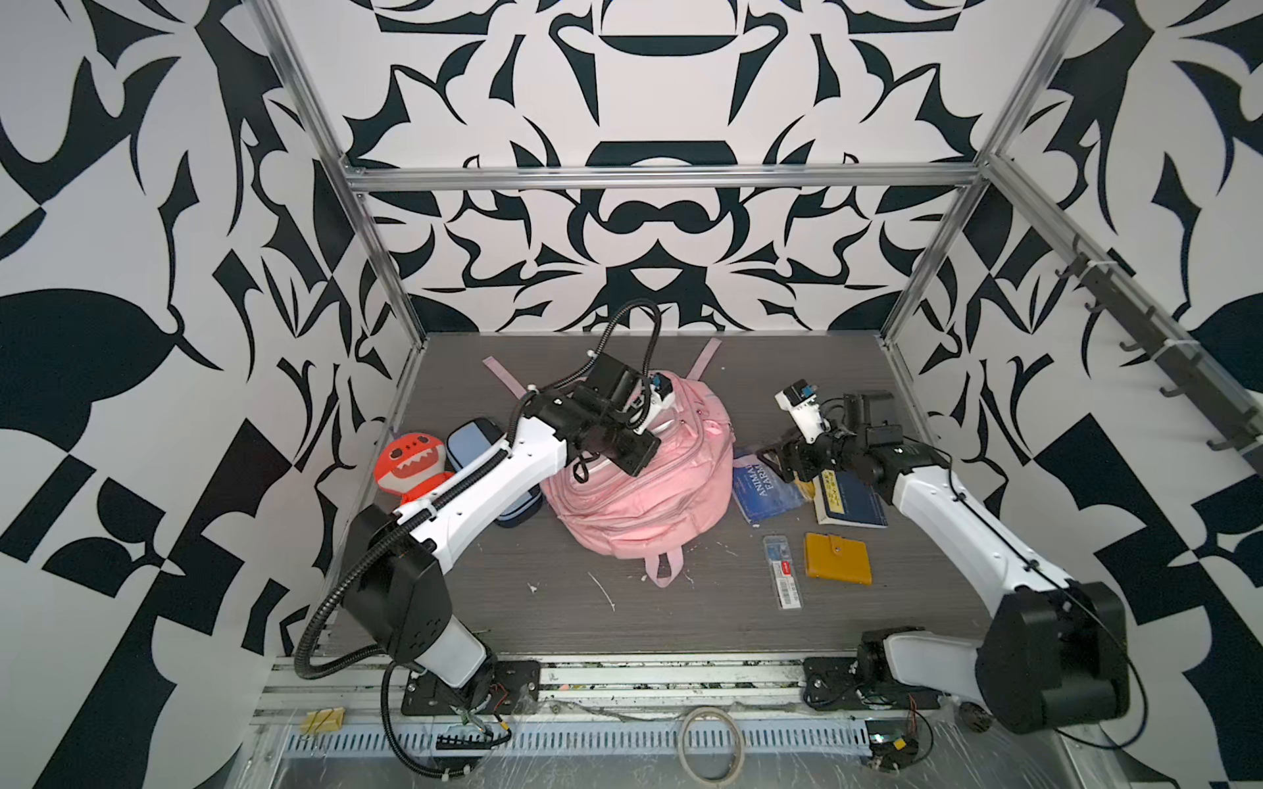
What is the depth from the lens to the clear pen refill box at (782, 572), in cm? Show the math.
Physical span ~ 12.7 cm
Edge pixels: (773, 534), (791, 610)
Span in pixels = sqrt((791 - 773)**2 + (610 - 534)**2) = 78 px
Focal length ~ 500 px
Depth = focal length * physical span / span in pixels = 500 * 12.7 / 78 = 81.4 cm
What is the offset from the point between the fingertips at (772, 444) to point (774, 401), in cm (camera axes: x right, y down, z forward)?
-1.6, -7.6, -6.9
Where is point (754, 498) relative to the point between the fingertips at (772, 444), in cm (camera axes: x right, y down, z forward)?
-1.1, 11.4, 8.5
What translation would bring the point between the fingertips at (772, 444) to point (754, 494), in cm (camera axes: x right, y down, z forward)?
-0.9, 10.8, 9.4
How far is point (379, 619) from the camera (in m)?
0.441
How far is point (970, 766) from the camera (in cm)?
69.2
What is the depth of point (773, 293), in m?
1.204
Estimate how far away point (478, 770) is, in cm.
68.7
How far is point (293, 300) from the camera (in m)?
0.837
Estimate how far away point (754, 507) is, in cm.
94.0
